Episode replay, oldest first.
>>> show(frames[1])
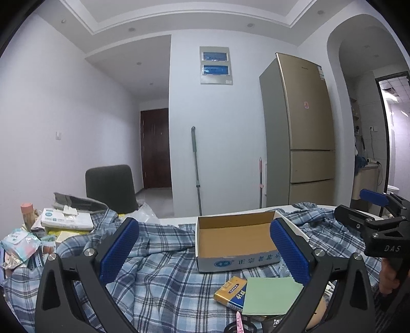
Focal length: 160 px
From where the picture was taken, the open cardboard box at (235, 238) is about 37 centimeters away.
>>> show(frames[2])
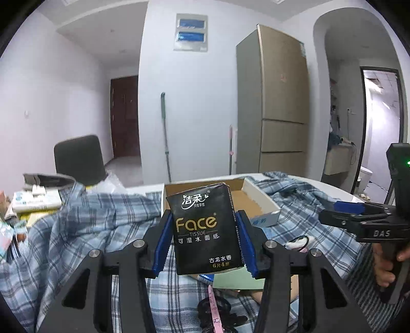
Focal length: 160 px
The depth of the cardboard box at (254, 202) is 41 centimeters.
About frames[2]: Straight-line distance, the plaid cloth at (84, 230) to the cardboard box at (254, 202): 42 centimeters.
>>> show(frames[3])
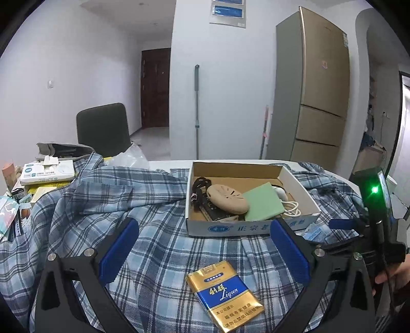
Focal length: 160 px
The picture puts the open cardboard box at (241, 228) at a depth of 22 centimeters.
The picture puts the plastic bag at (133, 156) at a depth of 37 centimeters.
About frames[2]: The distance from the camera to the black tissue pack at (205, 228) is 10 centimeters.
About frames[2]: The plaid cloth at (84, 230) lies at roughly 23 centimeters from the camera.
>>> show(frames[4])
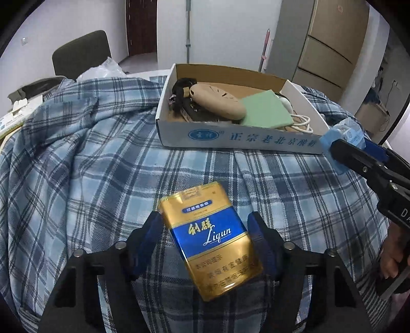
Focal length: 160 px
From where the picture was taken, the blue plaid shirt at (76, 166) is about 14 centimeters away.
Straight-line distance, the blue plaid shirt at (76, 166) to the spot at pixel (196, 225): 15 centimeters.
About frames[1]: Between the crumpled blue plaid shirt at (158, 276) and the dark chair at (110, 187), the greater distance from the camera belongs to the dark chair.
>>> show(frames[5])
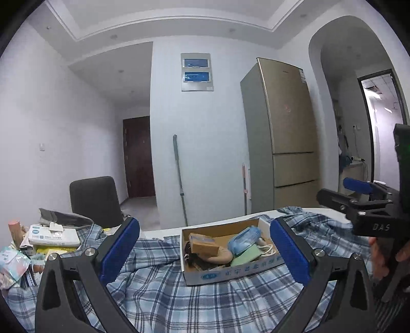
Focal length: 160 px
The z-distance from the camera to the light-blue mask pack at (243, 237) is 32 centimeters.
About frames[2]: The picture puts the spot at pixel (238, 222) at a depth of 10 centimeters.
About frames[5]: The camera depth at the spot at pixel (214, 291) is 23 centimeters.
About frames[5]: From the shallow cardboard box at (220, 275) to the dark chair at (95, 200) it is 95 centimeters.
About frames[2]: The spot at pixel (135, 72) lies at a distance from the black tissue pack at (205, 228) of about 433 centimeters.
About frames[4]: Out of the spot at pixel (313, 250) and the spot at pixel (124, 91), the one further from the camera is the spot at pixel (124, 91).
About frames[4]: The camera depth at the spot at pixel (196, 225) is 11 centimeters.
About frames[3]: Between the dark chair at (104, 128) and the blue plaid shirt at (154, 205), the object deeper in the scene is the dark chair.
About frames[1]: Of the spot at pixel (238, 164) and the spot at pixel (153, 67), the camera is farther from the spot at pixel (153, 67).
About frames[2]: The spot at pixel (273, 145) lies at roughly 112 centimeters from the camera.
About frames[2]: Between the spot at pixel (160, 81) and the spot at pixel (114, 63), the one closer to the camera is the spot at pixel (160, 81).
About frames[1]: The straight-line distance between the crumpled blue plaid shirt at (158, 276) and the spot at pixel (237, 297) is 14 centimeters.
